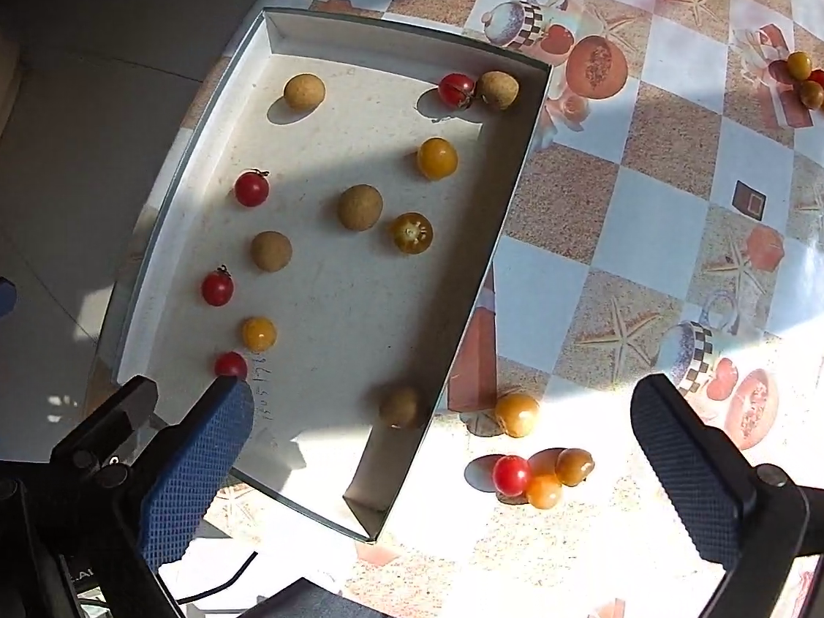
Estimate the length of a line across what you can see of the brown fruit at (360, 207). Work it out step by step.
True size: about 2.6 cm
Edge pixels: (360, 184), (360, 230)
Size in the image = 230 - 184 = 46 px
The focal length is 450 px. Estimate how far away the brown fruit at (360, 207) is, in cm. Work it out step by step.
Depth = focal length * true size / size in the image = 450 * 2.6 / 46 = 25.4 cm
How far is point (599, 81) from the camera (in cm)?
27.0
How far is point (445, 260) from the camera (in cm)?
26.0
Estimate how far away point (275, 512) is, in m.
0.247
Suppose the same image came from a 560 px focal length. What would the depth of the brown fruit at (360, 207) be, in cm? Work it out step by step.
Depth = focal length * true size / size in the image = 560 * 2.6 / 46 = 31.7 cm
